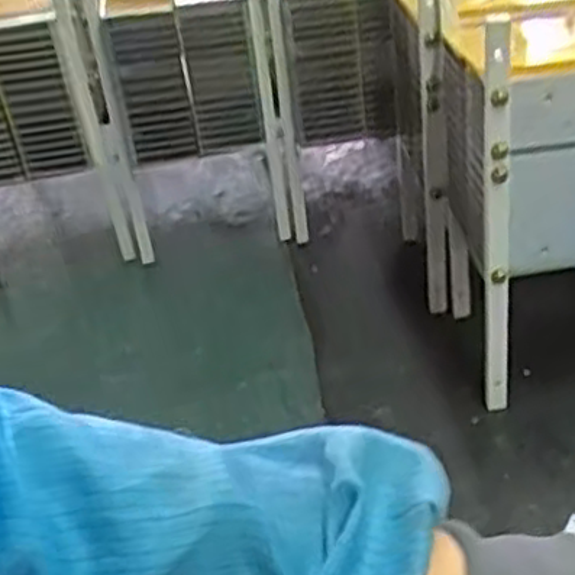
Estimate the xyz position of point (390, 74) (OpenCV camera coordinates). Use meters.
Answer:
(0.089, -0.179, 0.830)

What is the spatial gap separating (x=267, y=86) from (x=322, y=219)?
5.55 inches

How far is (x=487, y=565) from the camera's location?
0.36m

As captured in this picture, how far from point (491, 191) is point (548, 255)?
6.3 centimetres

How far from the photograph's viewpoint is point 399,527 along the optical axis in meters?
0.34

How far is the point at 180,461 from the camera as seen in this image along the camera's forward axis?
0.34 m

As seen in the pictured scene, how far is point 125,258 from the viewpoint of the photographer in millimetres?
903

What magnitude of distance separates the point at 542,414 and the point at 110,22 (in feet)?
1.46

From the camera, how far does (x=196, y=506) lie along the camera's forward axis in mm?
322

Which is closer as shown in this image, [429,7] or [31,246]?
[429,7]

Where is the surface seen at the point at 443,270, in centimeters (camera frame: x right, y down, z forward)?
(12.2, -1.3, 73.5)

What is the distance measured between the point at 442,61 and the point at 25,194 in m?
0.51

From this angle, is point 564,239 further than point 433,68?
No

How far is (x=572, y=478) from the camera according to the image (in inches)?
22.30

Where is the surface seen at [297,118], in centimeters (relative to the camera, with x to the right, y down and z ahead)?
(1.1, -14.8, 86.8)

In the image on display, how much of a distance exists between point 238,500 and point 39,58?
565 millimetres

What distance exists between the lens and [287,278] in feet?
2.74

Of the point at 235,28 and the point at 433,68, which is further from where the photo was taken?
the point at 235,28

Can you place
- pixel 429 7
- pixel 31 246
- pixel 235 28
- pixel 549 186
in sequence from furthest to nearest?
pixel 31 246, pixel 235 28, pixel 429 7, pixel 549 186

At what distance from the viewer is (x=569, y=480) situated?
1.856 ft

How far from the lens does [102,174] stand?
94.6cm

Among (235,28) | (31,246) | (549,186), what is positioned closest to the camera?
(549,186)

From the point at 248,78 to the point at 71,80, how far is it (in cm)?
14.8
